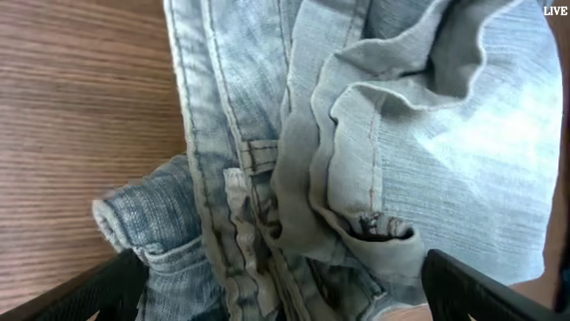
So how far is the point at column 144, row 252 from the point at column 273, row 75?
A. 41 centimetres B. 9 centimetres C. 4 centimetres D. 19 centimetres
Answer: B. 9 centimetres
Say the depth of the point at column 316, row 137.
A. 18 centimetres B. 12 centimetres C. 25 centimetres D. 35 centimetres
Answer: B. 12 centimetres
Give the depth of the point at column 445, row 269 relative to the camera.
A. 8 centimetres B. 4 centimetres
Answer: A. 8 centimetres
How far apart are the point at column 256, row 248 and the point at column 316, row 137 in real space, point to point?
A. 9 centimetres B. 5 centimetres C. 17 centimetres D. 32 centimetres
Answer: B. 5 centimetres
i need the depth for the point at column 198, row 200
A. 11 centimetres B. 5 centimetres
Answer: A. 11 centimetres
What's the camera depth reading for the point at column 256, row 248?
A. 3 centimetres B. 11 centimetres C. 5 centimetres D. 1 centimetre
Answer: B. 11 centimetres
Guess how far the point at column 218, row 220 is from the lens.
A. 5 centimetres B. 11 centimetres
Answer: B. 11 centimetres
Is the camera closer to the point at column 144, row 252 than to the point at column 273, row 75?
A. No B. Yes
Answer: B. Yes
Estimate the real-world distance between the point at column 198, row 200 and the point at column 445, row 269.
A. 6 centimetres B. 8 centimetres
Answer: B. 8 centimetres
